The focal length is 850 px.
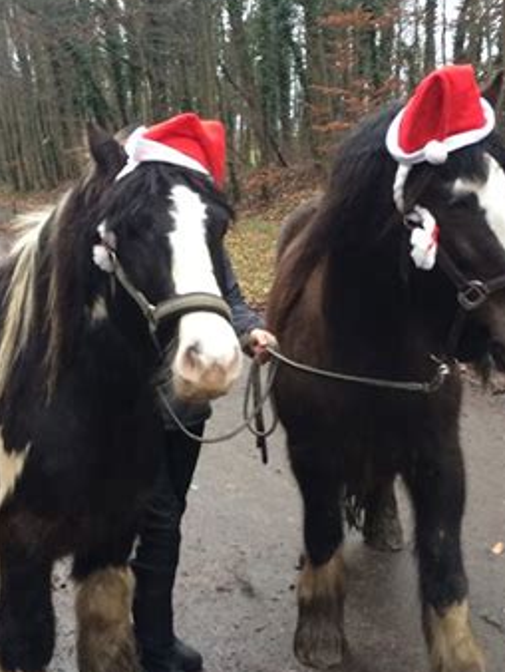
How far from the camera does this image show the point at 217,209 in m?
2.35

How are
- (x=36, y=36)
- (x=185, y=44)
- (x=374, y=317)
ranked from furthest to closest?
(x=36, y=36), (x=185, y=44), (x=374, y=317)

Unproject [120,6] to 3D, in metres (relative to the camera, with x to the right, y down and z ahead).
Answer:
(-3.13, -7.72, 20.83)

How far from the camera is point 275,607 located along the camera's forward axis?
3954mm

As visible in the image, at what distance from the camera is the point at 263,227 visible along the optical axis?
17.8m

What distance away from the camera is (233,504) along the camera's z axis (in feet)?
17.0

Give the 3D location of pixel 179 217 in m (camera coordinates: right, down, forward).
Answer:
(-0.19, -0.30, 2.24)

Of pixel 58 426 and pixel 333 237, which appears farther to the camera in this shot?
pixel 333 237

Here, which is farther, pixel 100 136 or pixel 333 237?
pixel 333 237

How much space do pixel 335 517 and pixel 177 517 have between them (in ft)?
2.15

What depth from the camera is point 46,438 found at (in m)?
2.50

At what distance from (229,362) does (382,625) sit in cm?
221

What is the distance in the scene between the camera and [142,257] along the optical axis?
2223 mm

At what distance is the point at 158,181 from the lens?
90.1 inches

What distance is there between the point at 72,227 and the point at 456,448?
5.06 ft

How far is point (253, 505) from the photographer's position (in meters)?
5.13

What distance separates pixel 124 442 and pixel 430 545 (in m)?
1.18

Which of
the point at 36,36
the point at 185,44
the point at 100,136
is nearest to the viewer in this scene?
the point at 100,136

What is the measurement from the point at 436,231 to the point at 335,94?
15958 mm

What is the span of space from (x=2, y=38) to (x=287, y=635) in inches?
1151

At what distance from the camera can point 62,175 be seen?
1245 inches

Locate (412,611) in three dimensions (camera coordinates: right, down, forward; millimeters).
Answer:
(741, 1274, 3860)

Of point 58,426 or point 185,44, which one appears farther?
point 185,44
